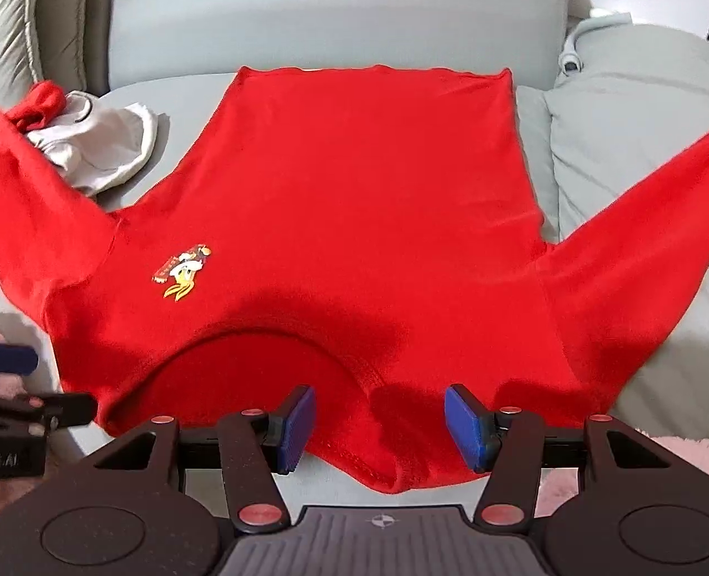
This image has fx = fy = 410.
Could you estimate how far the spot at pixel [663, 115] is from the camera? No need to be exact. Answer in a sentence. In camera coordinates, the spot at pixel [663, 115] has a depth of 0.34 m.
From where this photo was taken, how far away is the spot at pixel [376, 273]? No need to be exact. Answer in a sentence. Relative to the camera, the spot at pixel [376, 273] sits at a depth of 0.27 m.
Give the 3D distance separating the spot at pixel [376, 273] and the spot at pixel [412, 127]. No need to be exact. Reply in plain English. Straight-line distance, the spot at pixel [376, 273] to the spot at pixel [412, 127]: 0.23 m.
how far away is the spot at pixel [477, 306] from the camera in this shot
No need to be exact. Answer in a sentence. In this image, the depth of the spot at pixel [477, 306] is roughly 0.25 m.
